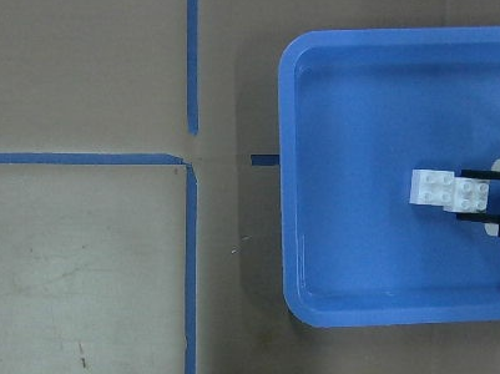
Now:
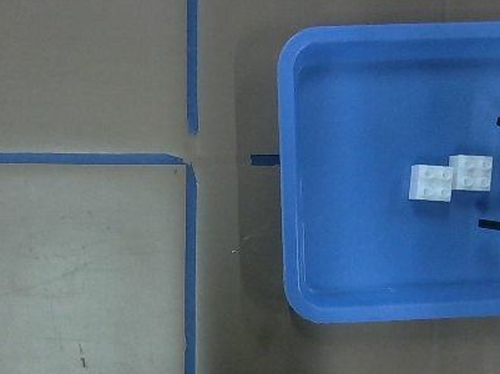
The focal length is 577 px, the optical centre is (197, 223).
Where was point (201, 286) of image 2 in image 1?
[201, 286]
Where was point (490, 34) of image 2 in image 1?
[490, 36]
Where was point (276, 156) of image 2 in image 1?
[276, 157]
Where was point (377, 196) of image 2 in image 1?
[377, 197]
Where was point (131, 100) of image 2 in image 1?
[132, 101]
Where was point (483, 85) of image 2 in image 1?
[483, 87]
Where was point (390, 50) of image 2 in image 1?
[391, 51]
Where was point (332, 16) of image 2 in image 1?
[332, 18]
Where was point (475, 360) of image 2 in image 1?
[475, 362]
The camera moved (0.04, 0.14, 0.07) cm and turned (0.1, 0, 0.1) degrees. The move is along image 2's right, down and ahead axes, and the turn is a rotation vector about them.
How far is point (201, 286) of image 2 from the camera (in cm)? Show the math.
In image 1: (201, 286)
Lens distortion: small
Corrected for the turn = (201, 286) rotated by (-0.1, 0, -0.1) degrees = (201, 287)
Shift in y = 287 - 286 = 1 px, too small to triangulate
Depth: about 55.1 cm
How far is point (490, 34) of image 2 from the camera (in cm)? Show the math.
In image 1: (490, 36)
Lens distortion: small
Corrected for the turn = (490, 36) rotated by (-0.1, 0, -0.1) degrees = (490, 37)
Shift in y = 37 - 34 = 3 px, too small to triangulate
Depth: about 50.8 cm
